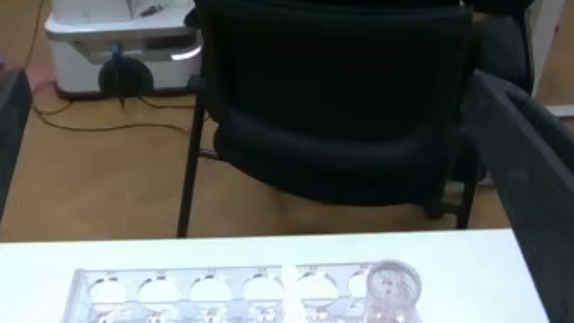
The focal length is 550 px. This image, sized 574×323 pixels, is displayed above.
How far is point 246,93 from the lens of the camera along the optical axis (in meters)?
0.907

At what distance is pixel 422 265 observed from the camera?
51.1 centimetres

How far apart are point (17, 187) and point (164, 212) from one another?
483 millimetres

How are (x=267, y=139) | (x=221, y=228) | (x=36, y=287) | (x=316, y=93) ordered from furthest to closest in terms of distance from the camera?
(x=221, y=228)
(x=267, y=139)
(x=316, y=93)
(x=36, y=287)

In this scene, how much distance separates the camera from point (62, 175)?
1669 millimetres

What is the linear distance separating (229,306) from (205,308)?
0.019 m

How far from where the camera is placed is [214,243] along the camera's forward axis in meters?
0.516

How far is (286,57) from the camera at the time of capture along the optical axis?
0.818 metres

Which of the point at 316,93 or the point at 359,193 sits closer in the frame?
the point at 316,93

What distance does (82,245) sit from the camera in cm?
50.3

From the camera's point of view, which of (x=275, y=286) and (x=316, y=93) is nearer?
(x=275, y=286)

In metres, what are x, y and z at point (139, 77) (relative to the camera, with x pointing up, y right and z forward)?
(0.309, -0.548, 1.982)

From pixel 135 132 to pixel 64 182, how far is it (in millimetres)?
326

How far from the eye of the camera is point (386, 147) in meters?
0.919

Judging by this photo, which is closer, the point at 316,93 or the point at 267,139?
the point at 316,93

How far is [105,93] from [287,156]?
1.308 m

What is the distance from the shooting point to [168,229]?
150.9cm

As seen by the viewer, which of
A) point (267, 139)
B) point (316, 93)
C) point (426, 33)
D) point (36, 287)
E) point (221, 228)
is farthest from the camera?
point (221, 228)

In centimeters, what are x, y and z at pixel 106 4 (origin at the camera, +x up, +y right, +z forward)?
(56.0, -64.2, 186.6)

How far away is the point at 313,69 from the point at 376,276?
518mm

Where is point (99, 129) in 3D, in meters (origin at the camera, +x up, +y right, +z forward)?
(0.112, -0.658, 1.873)

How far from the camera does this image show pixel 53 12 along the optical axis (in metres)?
1.859

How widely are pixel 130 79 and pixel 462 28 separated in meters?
1.449
